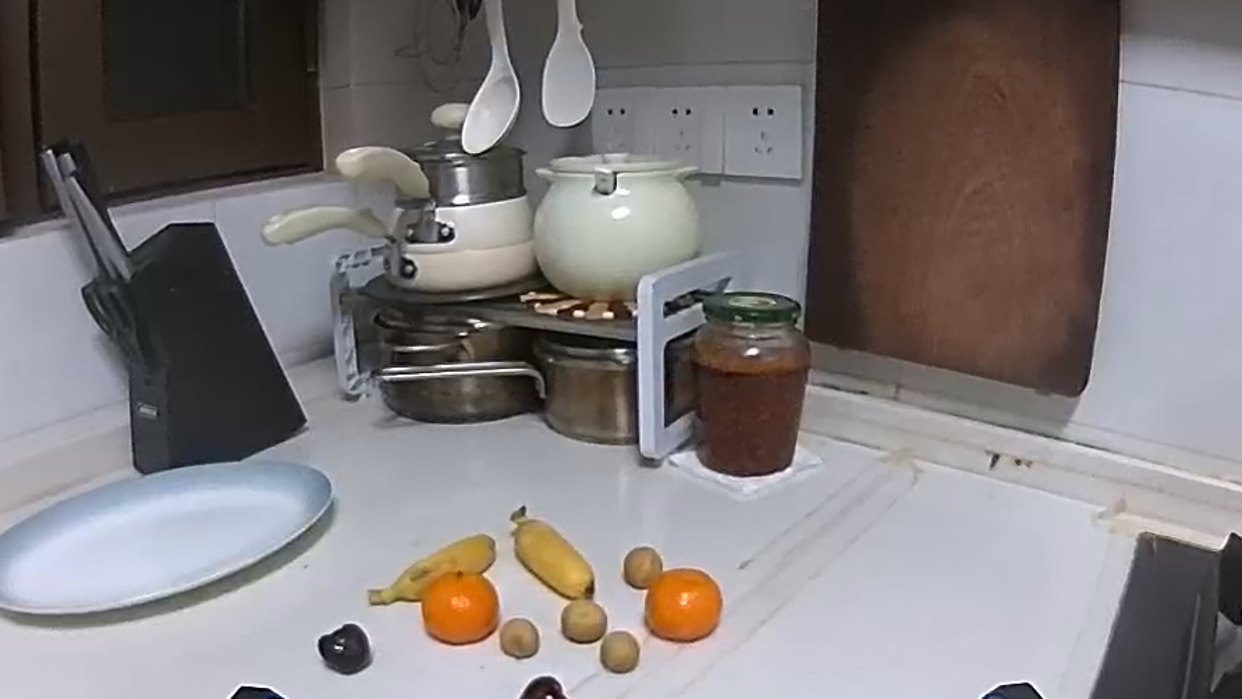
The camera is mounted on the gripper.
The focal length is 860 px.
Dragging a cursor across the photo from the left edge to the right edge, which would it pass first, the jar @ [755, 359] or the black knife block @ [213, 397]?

the black knife block

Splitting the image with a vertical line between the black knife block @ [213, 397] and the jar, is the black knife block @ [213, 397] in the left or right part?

left

